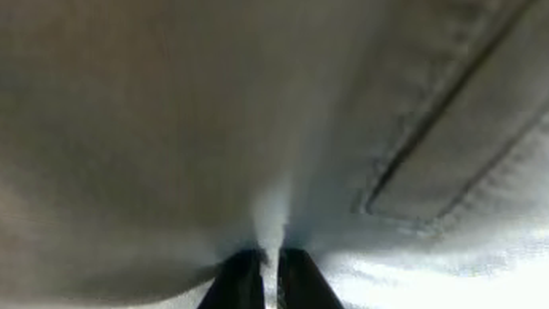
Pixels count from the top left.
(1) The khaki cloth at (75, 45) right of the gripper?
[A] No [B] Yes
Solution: [A] No
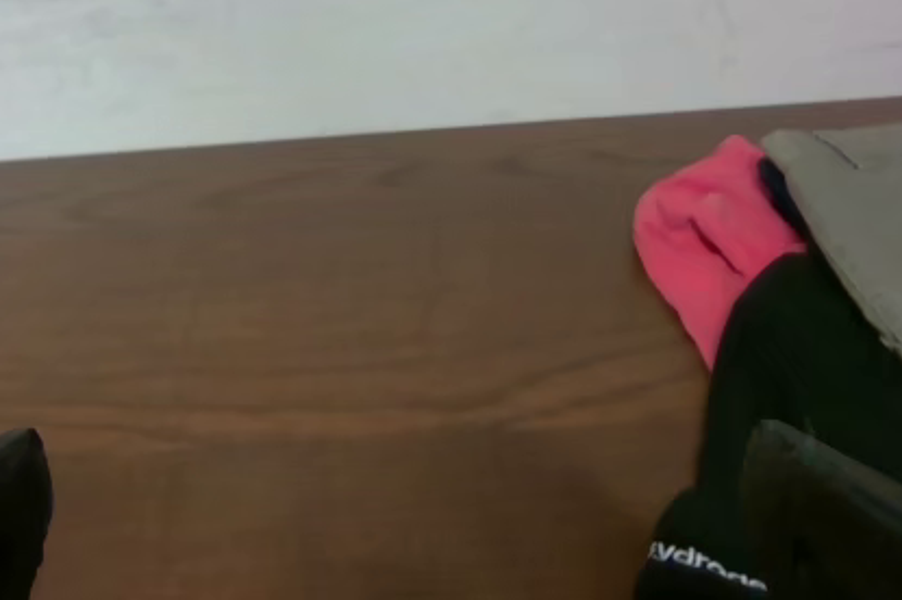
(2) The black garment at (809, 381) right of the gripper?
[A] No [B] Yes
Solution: [B] Yes
